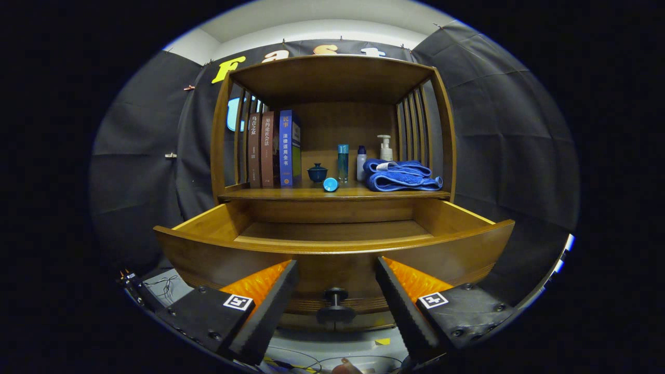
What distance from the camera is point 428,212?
0.373 metres

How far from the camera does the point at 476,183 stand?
67.1cm

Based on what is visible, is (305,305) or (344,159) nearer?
(305,305)

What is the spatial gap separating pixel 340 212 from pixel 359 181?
6.32 inches

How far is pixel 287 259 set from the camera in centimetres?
14.5

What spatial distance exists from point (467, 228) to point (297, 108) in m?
0.700

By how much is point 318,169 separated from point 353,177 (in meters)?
0.155

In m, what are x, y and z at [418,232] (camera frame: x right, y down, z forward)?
(0.200, 0.107, 0.370)

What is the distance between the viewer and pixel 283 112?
45.3cm

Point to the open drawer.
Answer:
(332, 244)

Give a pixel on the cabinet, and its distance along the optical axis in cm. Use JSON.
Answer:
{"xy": [332, 130], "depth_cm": 60.7}

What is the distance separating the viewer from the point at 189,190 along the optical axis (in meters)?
0.876

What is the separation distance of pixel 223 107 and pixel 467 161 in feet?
3.514

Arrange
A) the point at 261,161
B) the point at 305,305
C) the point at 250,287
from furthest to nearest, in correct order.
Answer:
the point at 261,161, the point at 305,305, the point at 250,287

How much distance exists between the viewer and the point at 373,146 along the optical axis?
0.617 meters

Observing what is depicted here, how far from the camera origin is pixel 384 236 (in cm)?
36.6

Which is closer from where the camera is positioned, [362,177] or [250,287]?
[250,287]

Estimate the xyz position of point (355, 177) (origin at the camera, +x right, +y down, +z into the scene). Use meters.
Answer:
(0.070, -0.068, 0.619)

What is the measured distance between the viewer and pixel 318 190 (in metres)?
0.381
